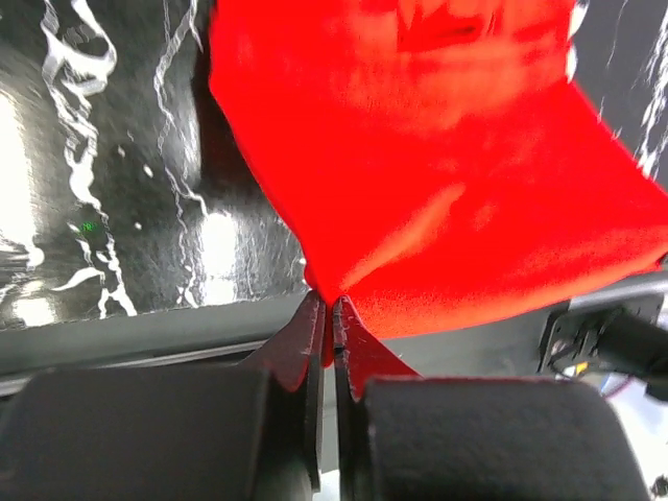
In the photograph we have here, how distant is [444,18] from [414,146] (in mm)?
86

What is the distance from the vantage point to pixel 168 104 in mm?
206

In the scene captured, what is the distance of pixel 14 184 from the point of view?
7.42 inches

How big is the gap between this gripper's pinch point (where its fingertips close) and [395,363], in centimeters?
6.6

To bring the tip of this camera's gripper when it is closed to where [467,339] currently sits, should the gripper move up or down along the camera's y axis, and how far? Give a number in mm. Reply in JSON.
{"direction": "down", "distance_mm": 57}

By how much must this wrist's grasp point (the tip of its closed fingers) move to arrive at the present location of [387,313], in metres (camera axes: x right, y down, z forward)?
(0.021, 0.003, 0.003)

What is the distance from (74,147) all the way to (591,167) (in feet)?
0.94

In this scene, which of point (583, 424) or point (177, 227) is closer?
point (583, 424)

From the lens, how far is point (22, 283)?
20.2cm

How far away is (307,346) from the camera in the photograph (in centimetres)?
9.4

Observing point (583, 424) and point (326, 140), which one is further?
point (326, 140)

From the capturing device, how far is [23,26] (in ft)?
0.57

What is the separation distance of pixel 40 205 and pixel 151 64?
0.287ft

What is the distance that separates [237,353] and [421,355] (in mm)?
154

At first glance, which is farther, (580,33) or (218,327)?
(580,33)

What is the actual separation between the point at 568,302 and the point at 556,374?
0.269 feet

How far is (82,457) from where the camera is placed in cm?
3.0

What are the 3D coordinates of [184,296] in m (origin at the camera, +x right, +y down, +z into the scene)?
(-0.090, 0.025, 0.240)

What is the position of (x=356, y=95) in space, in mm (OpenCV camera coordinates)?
(11, -87, 223)

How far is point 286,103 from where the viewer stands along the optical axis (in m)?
0.20

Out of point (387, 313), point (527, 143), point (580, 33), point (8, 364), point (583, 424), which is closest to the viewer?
point (583, 424)

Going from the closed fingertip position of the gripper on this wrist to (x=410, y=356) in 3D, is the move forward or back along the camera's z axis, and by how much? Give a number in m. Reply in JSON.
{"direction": "back", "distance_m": 0.060}

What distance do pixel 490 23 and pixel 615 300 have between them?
13.80 inches

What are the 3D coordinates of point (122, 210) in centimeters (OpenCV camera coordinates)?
(-11.2, -2.3, 21.2)

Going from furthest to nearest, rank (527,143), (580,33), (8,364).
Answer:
(580,33), (527,143), (8,364)

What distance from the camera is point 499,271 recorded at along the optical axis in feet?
0.61

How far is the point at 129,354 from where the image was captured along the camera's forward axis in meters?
0.24
